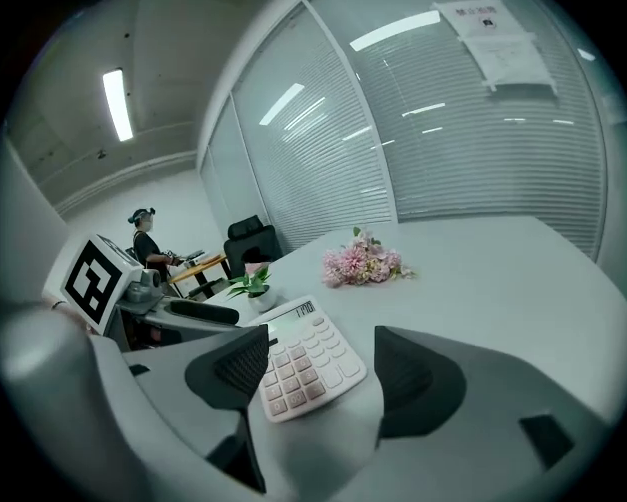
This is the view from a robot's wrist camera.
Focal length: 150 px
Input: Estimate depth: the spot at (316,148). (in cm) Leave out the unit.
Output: 81.0
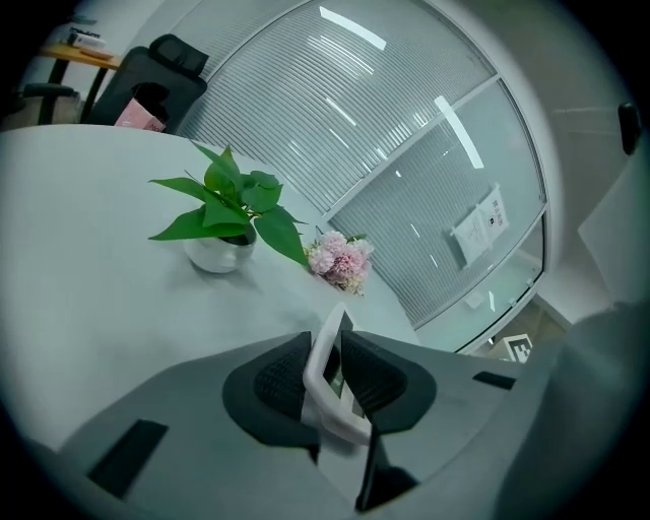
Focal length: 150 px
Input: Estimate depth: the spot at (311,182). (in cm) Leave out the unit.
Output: 71.5
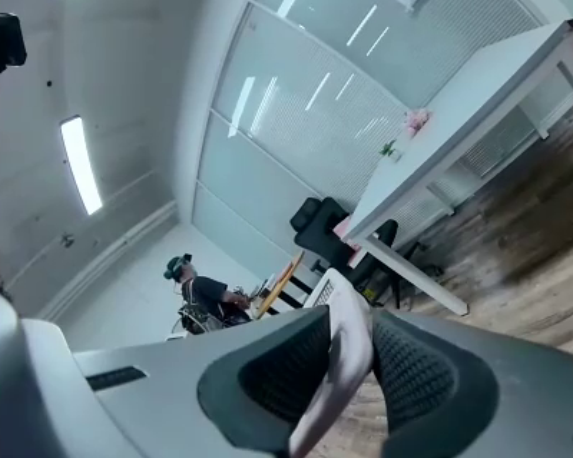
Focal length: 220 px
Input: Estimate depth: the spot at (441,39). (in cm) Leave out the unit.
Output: 81.8
